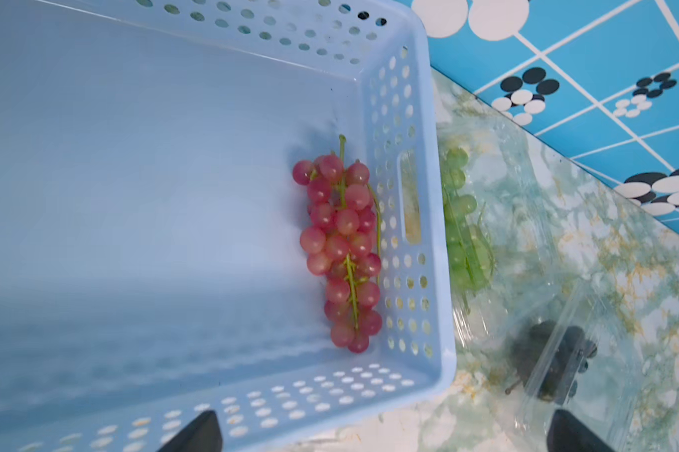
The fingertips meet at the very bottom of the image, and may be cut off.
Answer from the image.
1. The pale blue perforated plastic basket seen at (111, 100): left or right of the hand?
left
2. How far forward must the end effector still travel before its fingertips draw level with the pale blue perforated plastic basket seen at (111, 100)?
17 cm
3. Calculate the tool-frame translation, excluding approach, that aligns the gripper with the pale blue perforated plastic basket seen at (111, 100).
17 cm left, 7 cm up
